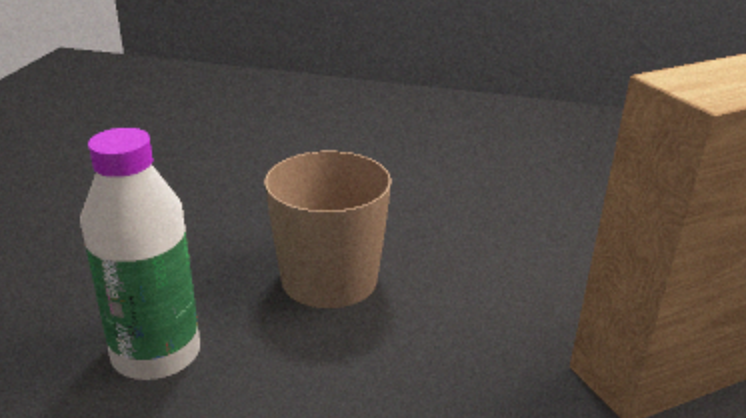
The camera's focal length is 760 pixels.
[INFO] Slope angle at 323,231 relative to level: 86 degrees
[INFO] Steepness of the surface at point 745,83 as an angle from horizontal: 0 degrees
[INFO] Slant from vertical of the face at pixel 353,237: 5 degrees
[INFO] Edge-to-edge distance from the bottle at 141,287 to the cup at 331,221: 2.4 inches
